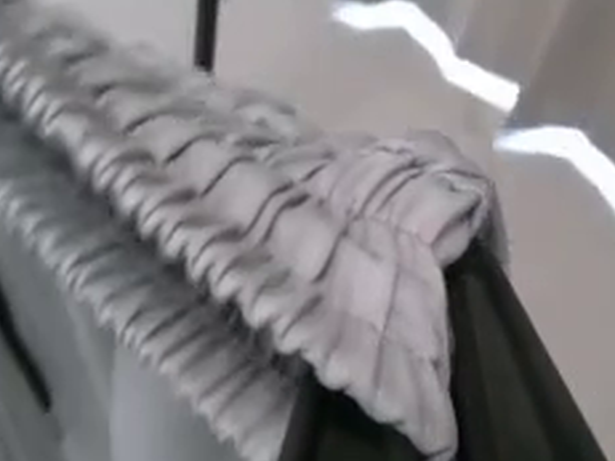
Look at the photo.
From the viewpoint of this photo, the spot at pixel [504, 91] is 1.57 m away.
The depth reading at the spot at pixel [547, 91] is 1.49 m.
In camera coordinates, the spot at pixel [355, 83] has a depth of 1.57 m.
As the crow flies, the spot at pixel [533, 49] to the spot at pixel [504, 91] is 0.10 m.
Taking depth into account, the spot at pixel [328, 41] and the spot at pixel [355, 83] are 0.11 m apart.
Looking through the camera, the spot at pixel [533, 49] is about 1.49 m away.
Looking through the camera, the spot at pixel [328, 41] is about 1.63 m away.
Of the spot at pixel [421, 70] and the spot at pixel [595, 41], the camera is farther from the spot at pixel [421, 70].
